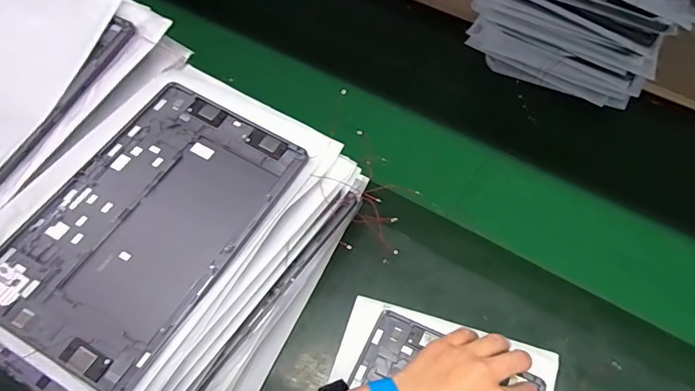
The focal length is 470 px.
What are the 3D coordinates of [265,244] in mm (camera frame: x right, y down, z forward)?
(-70, 45, 420)

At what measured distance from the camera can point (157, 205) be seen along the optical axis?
43.9 centimetres

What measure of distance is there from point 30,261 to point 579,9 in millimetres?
567

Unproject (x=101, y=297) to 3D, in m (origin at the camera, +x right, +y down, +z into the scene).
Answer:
(-0.198, 0.085, 0.399)

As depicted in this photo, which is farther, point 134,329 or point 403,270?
point 403,270

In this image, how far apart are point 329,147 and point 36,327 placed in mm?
276

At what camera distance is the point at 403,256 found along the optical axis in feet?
1.581

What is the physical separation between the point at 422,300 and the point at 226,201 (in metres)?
0.210

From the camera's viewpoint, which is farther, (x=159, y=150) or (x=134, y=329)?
(x=159, y=150)

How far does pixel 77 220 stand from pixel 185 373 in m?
0.166

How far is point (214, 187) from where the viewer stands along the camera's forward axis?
0.442 meters

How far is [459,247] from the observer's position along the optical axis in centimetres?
47.2

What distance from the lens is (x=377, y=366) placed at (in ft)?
1.406

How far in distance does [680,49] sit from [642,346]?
0.463 m

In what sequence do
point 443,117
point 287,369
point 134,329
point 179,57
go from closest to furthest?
point 134,329 < point 287,369 < point 179,57 < point 443,117

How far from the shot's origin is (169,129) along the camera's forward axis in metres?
0.477

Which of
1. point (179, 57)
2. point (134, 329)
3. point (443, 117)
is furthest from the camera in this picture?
point (443, 117)

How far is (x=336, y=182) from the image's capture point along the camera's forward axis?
462 millimetres

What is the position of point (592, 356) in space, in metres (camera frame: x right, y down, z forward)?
(0.233, 0.153, 0.412)

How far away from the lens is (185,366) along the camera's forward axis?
38.5 cm

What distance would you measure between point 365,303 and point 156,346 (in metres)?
0.187

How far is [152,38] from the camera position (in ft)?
1.707

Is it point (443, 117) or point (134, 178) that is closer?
point (134, 178)
